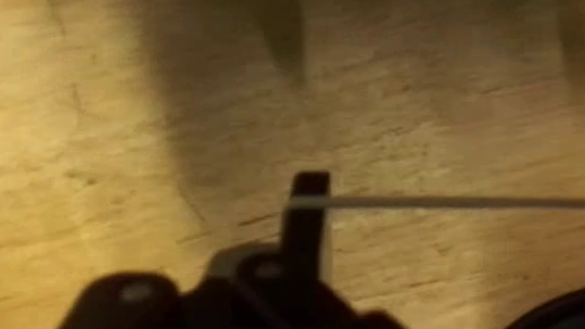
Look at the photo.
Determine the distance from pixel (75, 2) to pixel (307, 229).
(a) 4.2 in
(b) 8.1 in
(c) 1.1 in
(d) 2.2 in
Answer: a
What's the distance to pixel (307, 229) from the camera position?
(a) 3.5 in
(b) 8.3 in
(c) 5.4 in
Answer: c
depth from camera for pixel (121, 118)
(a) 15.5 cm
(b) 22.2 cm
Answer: b
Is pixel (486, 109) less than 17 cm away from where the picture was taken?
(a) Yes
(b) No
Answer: b
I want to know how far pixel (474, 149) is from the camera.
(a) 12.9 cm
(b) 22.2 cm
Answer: b
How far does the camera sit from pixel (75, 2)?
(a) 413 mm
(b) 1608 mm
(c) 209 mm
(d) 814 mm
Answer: c
